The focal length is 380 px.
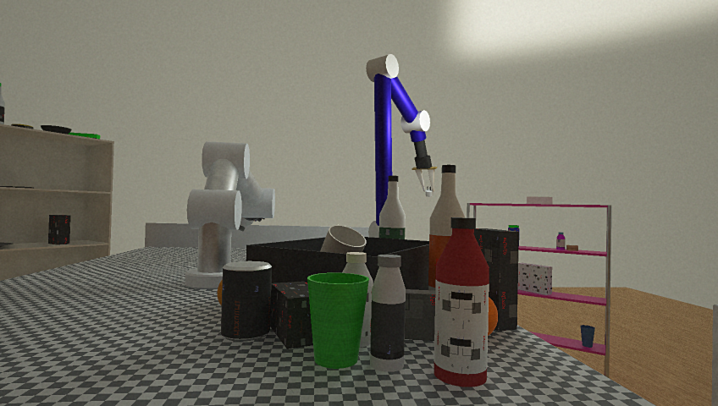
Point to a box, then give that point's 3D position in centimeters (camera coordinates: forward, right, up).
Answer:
(291,314), at (54.2, -9.6, -15.9)

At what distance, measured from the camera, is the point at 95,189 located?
2.199m

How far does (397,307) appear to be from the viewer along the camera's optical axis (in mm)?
476

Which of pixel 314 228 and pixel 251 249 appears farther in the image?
pixel 314 228

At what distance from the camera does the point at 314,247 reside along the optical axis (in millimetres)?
1005

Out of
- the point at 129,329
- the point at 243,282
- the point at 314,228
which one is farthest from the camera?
the point at 314,228

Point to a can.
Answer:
(245, 300)

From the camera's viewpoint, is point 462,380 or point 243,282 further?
point 243,282

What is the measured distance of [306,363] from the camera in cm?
49.2

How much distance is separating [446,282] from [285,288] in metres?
0.272

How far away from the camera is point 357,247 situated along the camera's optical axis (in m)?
0.827

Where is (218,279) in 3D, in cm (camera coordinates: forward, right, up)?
(91.0, -33.7, -18.3)

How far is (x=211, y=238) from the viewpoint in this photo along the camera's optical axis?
3.054 ft

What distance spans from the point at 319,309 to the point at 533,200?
2.284m

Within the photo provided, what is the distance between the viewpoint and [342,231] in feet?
2.950

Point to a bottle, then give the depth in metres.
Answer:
(388, 315), 0.474 metres

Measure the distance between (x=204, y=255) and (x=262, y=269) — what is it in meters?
0.424

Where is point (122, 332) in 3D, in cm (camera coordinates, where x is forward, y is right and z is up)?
(58.9, -36.7, -20.1)

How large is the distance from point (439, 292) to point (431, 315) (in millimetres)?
146

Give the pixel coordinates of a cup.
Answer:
(337,317)

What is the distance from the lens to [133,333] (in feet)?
1.925
